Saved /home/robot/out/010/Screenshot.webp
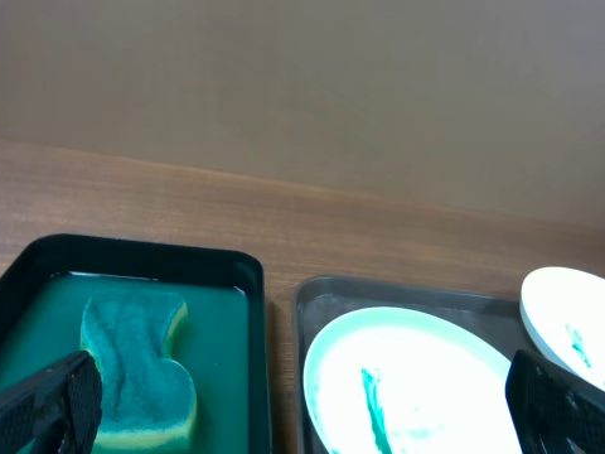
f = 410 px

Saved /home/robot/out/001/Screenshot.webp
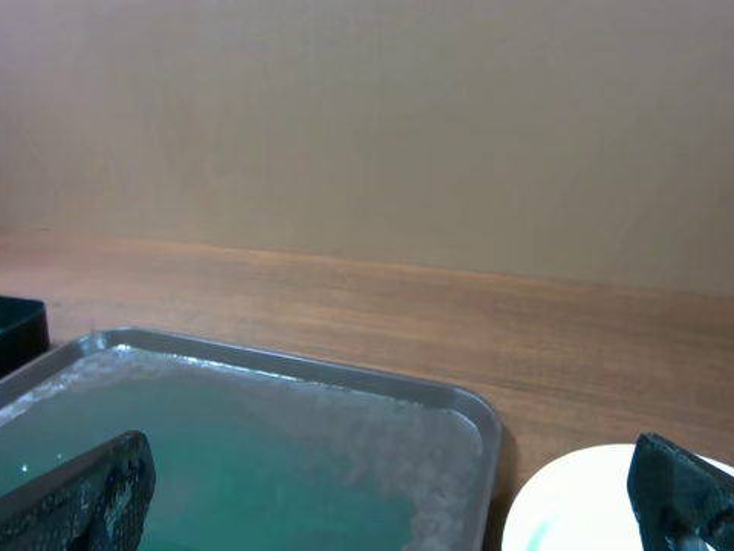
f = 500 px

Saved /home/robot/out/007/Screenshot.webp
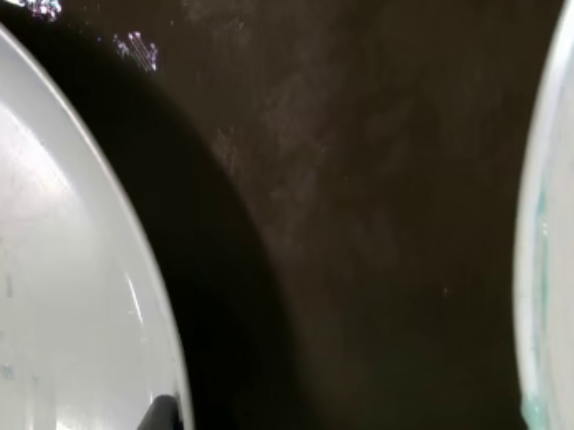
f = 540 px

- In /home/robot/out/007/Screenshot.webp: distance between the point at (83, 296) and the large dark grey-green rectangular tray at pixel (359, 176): 0.054 metres
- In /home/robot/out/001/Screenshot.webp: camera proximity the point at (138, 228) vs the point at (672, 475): the point at (672, 475)
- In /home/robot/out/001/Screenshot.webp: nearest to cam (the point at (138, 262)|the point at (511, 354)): the point at (511, 354)
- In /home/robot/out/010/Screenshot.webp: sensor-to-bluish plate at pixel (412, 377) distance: 0.323 metres
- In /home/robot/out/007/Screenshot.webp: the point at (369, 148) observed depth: 0.092 metres
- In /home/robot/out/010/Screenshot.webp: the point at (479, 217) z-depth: 0.653 metres
